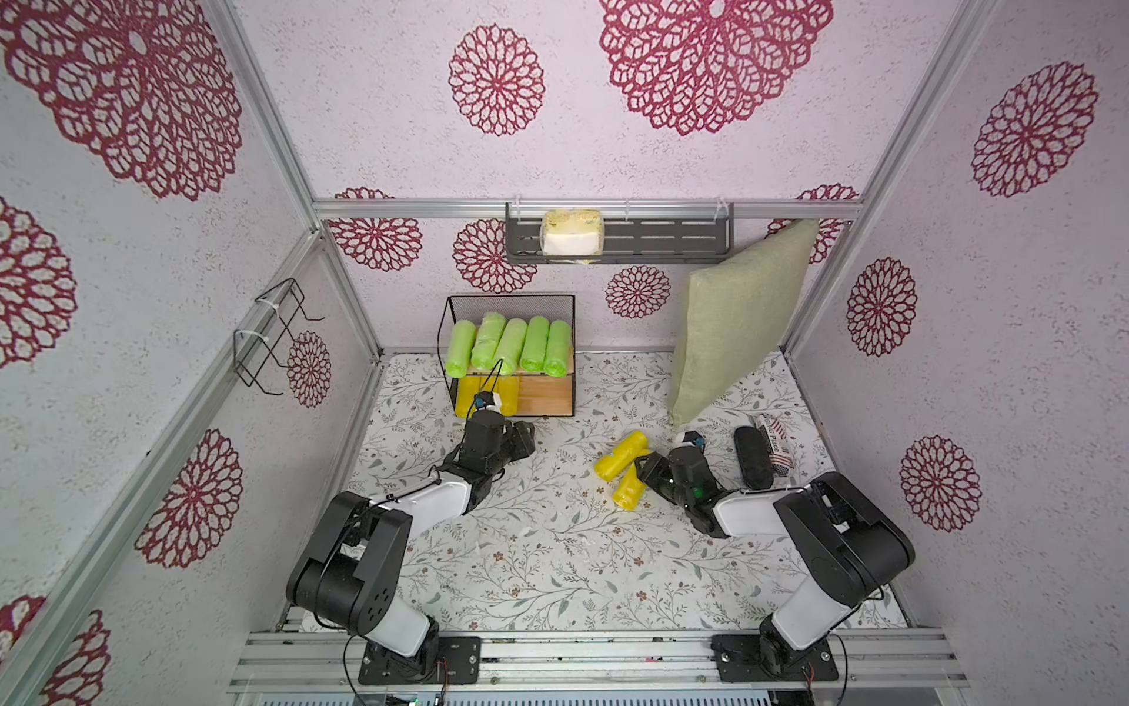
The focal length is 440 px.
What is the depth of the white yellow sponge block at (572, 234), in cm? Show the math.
True span ≈ 11.6 cm
Endpoints: (572, 206), (572, 261)
Span in pixels = 261 − 206 = 55 px
Distance from the camera = focal length × true span / span in pixels = 440 × 11.6 / 55 = 92.8 cm
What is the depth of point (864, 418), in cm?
98.8
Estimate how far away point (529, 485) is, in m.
0.971
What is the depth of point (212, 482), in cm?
70.6
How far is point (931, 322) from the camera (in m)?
0.807
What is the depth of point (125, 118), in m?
0.559
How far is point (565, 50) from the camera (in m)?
0.750
